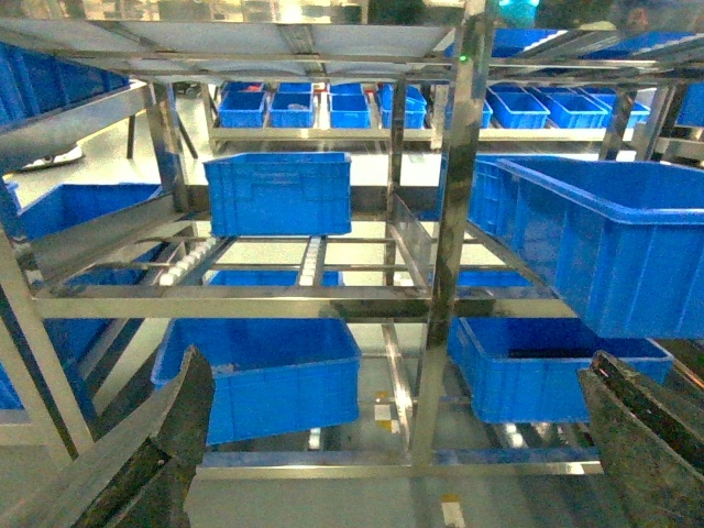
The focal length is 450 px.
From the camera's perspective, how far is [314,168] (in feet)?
3.114

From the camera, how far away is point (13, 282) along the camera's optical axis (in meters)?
0.659

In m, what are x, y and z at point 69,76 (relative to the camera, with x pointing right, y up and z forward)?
(-0.598, 0.406, 0.904)

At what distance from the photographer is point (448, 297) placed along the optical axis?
688 millimetres

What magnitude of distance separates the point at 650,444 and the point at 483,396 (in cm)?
98.8

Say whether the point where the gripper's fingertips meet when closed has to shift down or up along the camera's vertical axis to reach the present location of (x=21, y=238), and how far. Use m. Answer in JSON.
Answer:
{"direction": "up", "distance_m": 0.077}

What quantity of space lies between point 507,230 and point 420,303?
333 mm

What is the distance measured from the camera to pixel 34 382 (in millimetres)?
756

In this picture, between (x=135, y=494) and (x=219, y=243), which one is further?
(x=219, y=243)

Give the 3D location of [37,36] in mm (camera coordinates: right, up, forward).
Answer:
(-464, 341, 634)

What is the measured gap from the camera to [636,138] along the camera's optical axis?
4.522ft

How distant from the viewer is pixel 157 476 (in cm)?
8.0

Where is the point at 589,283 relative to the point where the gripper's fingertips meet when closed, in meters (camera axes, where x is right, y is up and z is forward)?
(0.293, 0.011, 0.491)

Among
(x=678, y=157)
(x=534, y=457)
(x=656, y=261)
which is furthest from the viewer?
(x=678, y=157)

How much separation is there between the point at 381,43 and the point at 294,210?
414 millimetres

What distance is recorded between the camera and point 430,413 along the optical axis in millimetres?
839

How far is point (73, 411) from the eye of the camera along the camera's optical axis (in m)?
0.785

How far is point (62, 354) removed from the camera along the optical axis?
0.745 m

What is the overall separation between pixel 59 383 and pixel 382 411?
88.4 centimetres

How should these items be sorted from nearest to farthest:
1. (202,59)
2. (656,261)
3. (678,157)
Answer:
1. (656,261)
2. (202,59)
3. (678,157)

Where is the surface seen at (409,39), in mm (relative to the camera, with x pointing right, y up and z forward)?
(67, 335, 629)

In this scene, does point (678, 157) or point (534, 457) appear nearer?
point (534, 457)

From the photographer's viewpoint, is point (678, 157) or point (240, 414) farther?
point (678, 157)

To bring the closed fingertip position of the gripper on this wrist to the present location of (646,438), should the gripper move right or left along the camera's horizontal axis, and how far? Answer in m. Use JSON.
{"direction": "right", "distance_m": 0.041}

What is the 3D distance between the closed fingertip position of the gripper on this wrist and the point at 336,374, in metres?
0.870

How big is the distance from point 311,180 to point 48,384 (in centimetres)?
61.1

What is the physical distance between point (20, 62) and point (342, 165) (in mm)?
588
